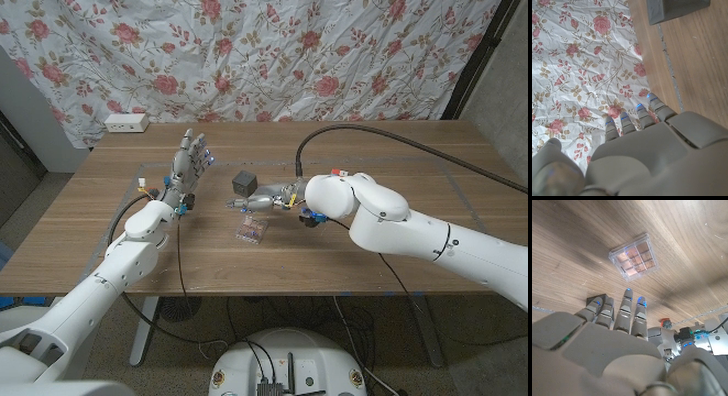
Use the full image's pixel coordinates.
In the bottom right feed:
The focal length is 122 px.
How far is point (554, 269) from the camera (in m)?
0.225
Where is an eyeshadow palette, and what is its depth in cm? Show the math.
Pixel: (632, 255)
Edge pixels: (618, 268), (652, 249)
Span in pixels = sqrt((652 - 618)**2 + (268 - 249)**2) = 39 px
True span ~ 6.8 cm
Depth = focal length * true span / span in pixels = 122 * 6.8 / 39 = 21.3 cm
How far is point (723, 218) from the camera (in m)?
0.177
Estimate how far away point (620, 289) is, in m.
0.296
